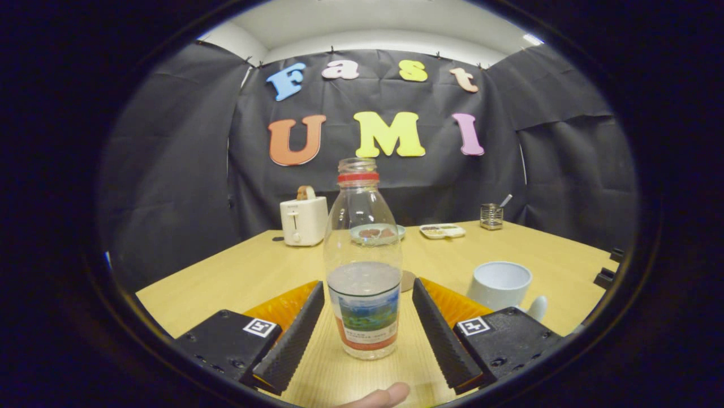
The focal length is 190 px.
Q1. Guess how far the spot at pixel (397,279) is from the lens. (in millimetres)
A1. I'd say 122 millimetres.

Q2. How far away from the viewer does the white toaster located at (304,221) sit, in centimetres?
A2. 54.6 centimetres from the camera.

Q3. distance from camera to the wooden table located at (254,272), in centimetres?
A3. Roughly 34.3 centimetres.

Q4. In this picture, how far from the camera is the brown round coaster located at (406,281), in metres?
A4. Close to 0.304 metres.

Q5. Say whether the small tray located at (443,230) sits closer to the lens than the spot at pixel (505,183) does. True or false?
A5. true

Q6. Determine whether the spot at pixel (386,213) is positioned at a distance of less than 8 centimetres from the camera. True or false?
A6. false

